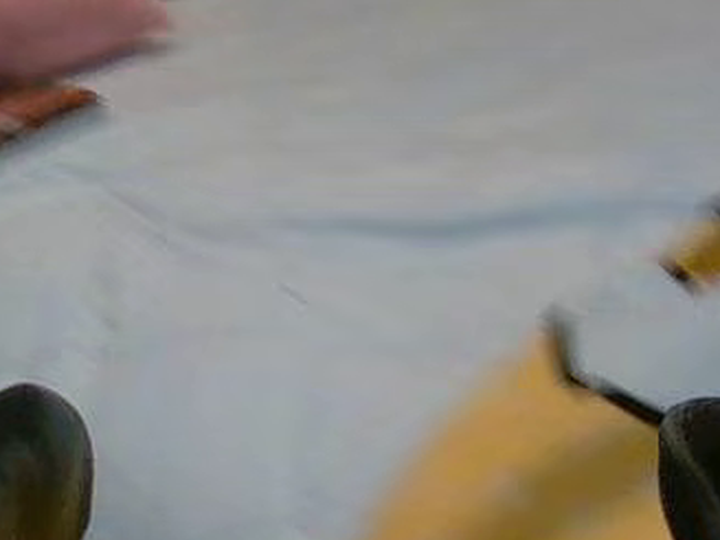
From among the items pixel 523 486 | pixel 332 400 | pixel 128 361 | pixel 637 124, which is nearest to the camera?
pixel 523 486

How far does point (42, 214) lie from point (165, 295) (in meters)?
0.152

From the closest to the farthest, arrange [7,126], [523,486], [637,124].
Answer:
[523,486] → [637,124] → [7,126]

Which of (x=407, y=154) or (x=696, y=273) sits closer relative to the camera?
(x=696, y=273)

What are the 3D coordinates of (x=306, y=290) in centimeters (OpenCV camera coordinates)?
(-2.4, 1.0, 39.8)

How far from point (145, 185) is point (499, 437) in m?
0.321

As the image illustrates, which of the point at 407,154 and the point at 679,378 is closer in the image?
the point at 679,378

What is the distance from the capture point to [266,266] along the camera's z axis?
424mm

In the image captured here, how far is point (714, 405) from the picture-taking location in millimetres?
98

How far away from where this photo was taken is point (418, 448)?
29.4 cm

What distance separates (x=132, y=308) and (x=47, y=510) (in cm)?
34.1

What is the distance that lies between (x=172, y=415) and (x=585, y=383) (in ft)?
0.520

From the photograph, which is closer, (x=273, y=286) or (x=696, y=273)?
(x=696, y=273)

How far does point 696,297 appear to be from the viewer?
1.041 ft

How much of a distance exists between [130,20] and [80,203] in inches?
14.14

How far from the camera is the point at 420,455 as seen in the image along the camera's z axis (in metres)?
0.290

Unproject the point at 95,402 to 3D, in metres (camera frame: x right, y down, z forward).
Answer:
(-0.112, 0.057, 0.367)

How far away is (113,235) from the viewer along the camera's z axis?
0.482 m

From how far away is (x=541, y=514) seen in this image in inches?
9.95

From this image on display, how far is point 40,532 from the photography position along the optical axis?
0.082 metres

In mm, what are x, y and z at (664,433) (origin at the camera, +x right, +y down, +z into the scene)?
(36, 20, 106)

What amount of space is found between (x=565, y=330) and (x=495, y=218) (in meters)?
0.108

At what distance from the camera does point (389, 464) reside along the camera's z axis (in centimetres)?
29.1
